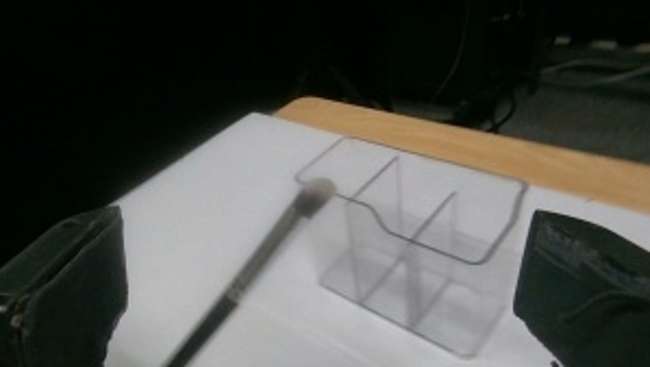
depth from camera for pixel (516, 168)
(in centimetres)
The distance from the camera to pixel (516, 168) is 49.2 cm.
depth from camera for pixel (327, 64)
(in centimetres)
The distance from the camera to pixel (327, 64) is 155.3 cm.
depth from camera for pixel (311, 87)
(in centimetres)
The distance from the camera to pixel (311, 87) is 159.2 cm.
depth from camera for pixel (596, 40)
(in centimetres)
The distance from the camera to pixel (596, 40) is 208.1 cm.
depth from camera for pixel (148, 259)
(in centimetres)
The distance from the camera to pixel (148, 259) is 41.7 cm.
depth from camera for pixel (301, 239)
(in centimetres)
The distance from the camera to pixel (301, 239) is 41.2 cm.
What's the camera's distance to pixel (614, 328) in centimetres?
Along the camera's viewing axis, pixel (614, 328) is 7.3 cm out.
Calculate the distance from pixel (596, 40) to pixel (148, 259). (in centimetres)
The distance separating pixel (596, 40) and pixel (148, 259) is roughly 218.5 cm.
